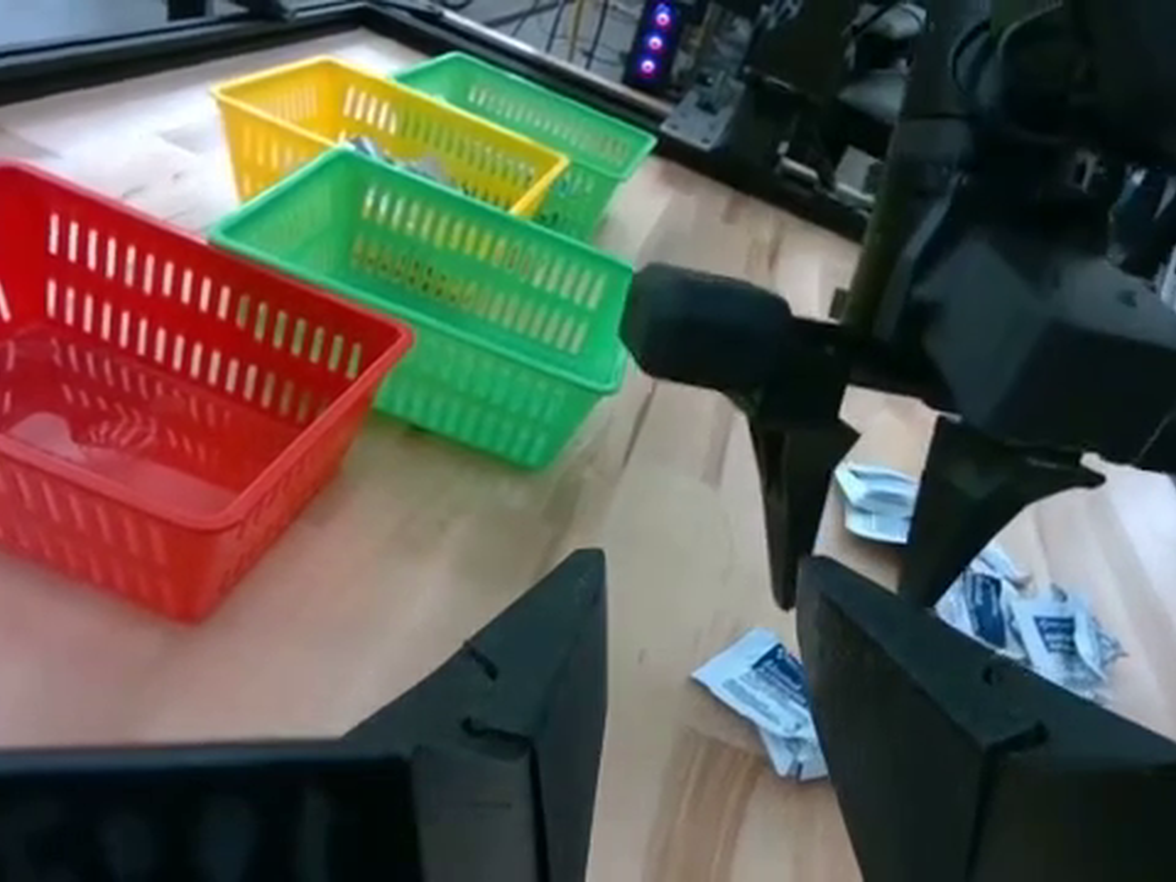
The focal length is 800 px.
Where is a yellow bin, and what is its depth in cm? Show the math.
Location: (307, 106)
Endpoints: (224, 126), (535, 142)
Size in the image = sqrt((535 - 224)^2 + (142 - 126)^2) = 311 px
True size ≈ 16.8 cm
Depth = focal length * true size / size in the image = 800 * 16.8 / 311 = 43.2 cm
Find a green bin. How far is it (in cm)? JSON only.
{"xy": [510, 295], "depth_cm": 39.2}
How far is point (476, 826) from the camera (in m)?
0.047
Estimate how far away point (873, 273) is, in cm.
23.0
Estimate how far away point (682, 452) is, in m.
0.386
